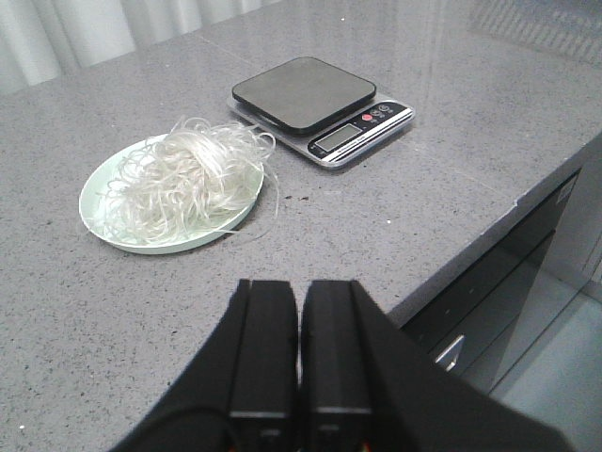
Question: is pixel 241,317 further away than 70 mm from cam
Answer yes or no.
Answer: yes

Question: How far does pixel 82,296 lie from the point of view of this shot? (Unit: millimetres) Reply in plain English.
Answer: The camera sees pixel 82,296 at a depth of 396 mm.

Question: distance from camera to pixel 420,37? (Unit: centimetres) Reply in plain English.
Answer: From the viewpoint of this photo, pixel 420,37 is 74.2 cm away.

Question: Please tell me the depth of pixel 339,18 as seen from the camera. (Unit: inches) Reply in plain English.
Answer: The camera is separated from pixel 339,18 by 32.5 in.

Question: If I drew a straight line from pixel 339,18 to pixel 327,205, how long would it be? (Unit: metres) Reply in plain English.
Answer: The distance of pixel 339,18 from pixel 327,205 is about 0.498 m.

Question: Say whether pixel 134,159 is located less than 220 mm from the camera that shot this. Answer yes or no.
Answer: no

